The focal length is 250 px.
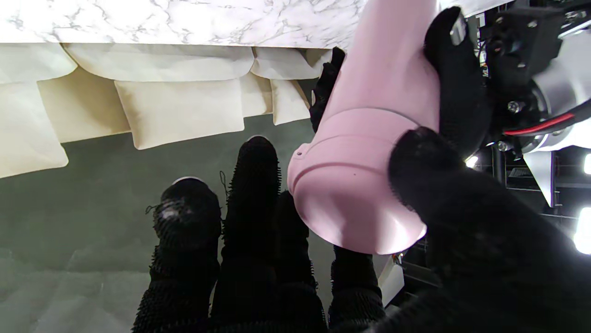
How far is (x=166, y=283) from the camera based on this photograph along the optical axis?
0.08 meters

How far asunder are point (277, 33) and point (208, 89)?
25.3cm

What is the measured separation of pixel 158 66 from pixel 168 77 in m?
0.03

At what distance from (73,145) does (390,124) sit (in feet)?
1.86

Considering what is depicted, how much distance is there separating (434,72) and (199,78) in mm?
603

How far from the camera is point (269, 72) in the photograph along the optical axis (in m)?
0.77

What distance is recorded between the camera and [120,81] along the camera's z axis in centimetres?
51.9

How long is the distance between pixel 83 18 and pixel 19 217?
0.33 m

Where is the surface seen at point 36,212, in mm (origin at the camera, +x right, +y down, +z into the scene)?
(-422, 71, 414)

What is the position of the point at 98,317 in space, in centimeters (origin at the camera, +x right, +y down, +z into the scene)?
(-35.8, 27.7, 46.7)

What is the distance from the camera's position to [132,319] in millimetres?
514

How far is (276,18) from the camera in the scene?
429 mm

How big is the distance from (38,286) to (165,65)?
18.77 inches

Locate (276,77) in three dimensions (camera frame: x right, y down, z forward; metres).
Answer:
(-0.039, -0.288, 0.793)

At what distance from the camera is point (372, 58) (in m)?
0.13

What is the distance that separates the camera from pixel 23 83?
40.8 cm

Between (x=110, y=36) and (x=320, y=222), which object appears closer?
(x=320, y=222)

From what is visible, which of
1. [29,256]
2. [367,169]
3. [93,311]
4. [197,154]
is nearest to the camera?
[367,169]

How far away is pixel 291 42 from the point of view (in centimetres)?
58.1

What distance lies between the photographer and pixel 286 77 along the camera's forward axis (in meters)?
0.81

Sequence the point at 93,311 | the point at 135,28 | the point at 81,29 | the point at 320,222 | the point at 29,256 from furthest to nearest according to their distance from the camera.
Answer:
the point at 93,311 → the point at 29,256 → the point at 135,28 → the point at 81,29 → the point at 320,222

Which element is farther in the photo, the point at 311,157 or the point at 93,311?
the point at 93,311

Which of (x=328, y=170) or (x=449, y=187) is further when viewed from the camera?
(x=328, y=170)
